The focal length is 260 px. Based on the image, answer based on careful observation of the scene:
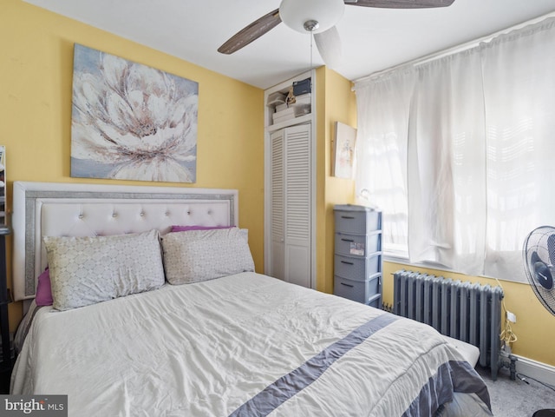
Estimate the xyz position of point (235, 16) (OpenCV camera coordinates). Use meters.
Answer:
(-0.29, -1.32, 1.79)

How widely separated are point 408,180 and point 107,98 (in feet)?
8.33

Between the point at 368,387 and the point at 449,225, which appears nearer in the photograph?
the point at 368,387

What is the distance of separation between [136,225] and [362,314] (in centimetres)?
175

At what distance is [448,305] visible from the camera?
2.08 meters

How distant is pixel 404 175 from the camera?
2.42 m

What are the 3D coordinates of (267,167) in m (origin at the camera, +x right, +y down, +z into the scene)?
(-0.12, -0.48, 3.01)

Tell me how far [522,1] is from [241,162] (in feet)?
7.95

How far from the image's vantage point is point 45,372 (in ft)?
2.95

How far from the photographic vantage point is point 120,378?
0.87 m

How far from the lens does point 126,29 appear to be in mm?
1940

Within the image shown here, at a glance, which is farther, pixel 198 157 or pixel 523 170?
pixel 198 157

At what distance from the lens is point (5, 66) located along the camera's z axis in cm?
161

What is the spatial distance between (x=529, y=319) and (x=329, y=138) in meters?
2.08

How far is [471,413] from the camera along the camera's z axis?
1.13m

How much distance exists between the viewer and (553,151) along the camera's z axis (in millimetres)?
1726

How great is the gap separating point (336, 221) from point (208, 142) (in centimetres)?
146

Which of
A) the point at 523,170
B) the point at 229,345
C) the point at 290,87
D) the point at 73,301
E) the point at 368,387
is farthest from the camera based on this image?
the point at 290,87

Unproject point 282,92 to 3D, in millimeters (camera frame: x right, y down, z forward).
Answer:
(54, -1317, 2955)

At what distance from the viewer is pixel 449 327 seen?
208 cm

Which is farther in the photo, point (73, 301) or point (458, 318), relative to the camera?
point (458, 318)

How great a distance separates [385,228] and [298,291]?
4.29 feet

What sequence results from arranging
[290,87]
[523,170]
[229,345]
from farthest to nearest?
[290,87] > [523,170] > [229,345]
